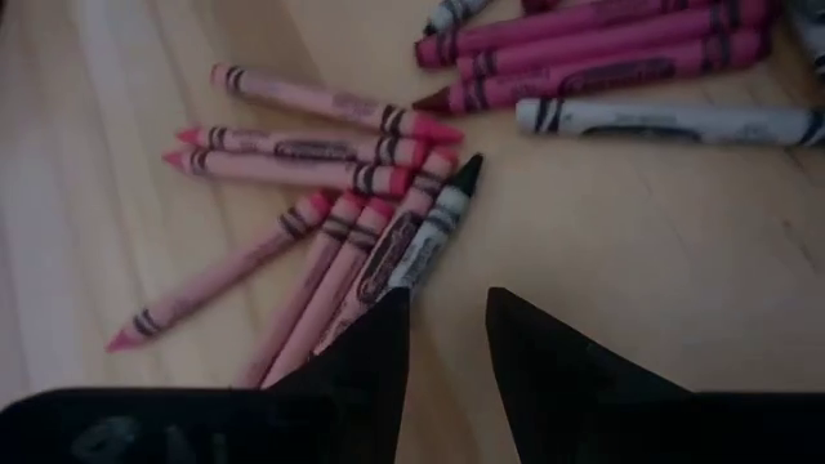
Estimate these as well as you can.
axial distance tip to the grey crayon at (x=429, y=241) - 0.5 inches.
